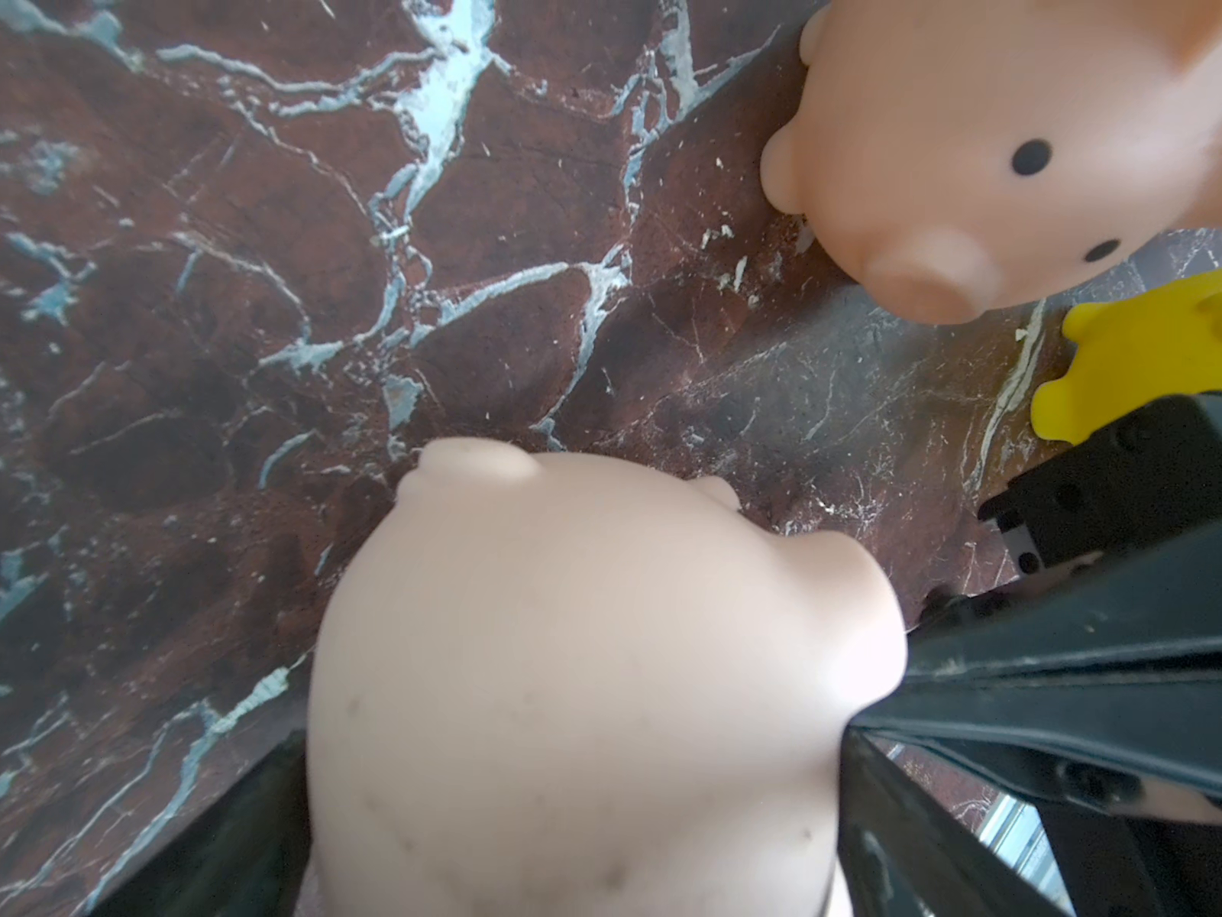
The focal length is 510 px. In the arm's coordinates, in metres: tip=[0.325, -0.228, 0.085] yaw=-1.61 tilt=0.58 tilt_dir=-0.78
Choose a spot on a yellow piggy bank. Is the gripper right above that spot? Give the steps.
Yellow piggy bank: at (1148, 332)
Spot straight below the gripper: (569, 748)
Offset right in the image: about 0.301 m
Offset up in the image: about 0.095 m
Image right, in the arm's axes = (cos(yaw), sin(yaw)) = (cos(-1.61), sin(-1.61)) = (-0.039, -0.999)
Image up, in the arm's axes = (-sin(yaw), cos(yaw)) = (0.999, -0.039)
Move = offset right * image right + offset up * image up = 0.301 * (-0.039, -0.999) + 0.095 * (0.999, -0.039) = (0.083, -0.304) m
Goal = tip + move = (0.325, -0.228) + (0.083, -0.304) = (0.408, -0.532) m
Distance to move = sqrt(0.083^2 + (-0.304)^2) = 0.315 m
Lined up (within 0.02 m)? 0.315 >= 0.02, so no
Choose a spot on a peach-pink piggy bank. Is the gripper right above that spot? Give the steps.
Peach-pink piggy bank: at (1000, 138)
Spot straight below the gripper: (569, 748)
Offset right in the image: about 0.104 m
Offset up in the image: about 0.117 m
Image right, in the arm's axes = (cos(yaw), sin(yaw)) = (cos(-1.61), sin(-1.61)) = (-0.039, -0.999)
Image up, in the arm's axes = (-sin(yaw), cos(yaw)) = (0.999, -0.039)
Move = offset right * image right + offset up * image up = 0.104 * (-0.039, -0.999) + 0.117 * (0.999, -0.039) = (0.113, -0.108) m
Goal = tip + move = (0.325, -0.228) + (0.113, -0.108) = (0.438, -0.336) m
Distance to move = sqrt(0.113^2 + (-0.108)^2) = 0.156 m
Lined up (within 0.02 m)? 0.156 >= 0.02, so no
